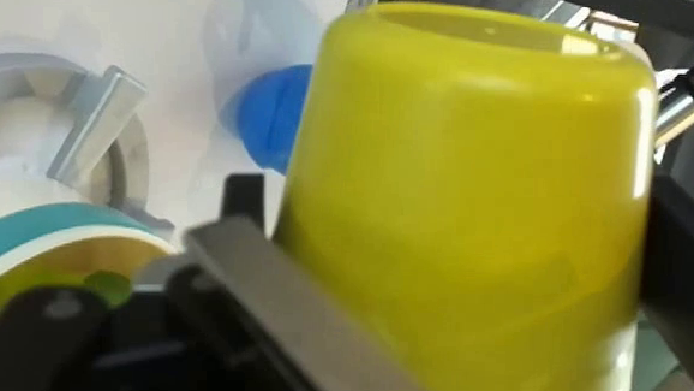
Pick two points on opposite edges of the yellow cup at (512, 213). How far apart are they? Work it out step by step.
Physical span ≈ 5.4 cm
Edge pixels: (286, 189), (643, 228)
Span in the image = √((643 - 286)² + (228 - 189)²) = 359 px
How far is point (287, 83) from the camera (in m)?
0.404
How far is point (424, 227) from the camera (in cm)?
12.1
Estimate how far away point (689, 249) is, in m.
0.142
